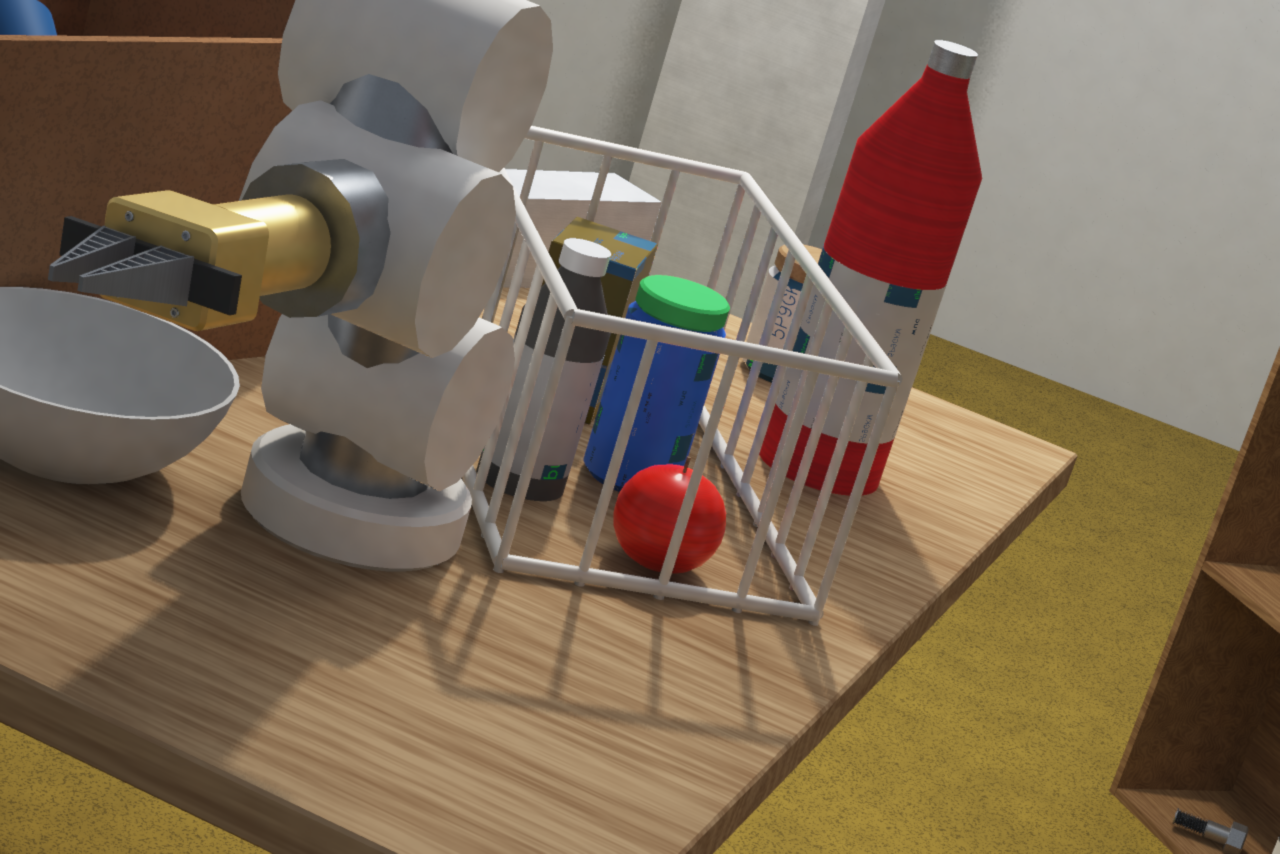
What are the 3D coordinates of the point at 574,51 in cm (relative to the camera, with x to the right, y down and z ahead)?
(-10.7, -61.2, 466.0)

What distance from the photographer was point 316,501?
1.621m

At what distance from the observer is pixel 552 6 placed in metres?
4.654

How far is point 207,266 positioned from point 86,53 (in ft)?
1.342

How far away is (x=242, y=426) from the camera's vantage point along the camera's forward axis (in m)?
1.780

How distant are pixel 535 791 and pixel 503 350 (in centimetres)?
31.0

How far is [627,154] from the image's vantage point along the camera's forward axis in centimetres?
199.0

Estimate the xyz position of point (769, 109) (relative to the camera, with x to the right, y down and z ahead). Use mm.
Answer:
(157, -385, 3463)

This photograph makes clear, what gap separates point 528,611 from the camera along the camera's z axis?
1.644m

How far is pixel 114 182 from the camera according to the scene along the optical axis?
173.2cm

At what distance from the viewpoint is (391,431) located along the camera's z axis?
1610 millimetres

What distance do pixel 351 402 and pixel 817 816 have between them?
1.394 m

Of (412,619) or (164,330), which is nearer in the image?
(412,619)

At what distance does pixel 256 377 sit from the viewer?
186.3 cm

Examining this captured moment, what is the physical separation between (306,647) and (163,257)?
29.1 cm

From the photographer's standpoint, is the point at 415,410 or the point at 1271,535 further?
the point at 1271,535

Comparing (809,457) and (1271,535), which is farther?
(1271,535)
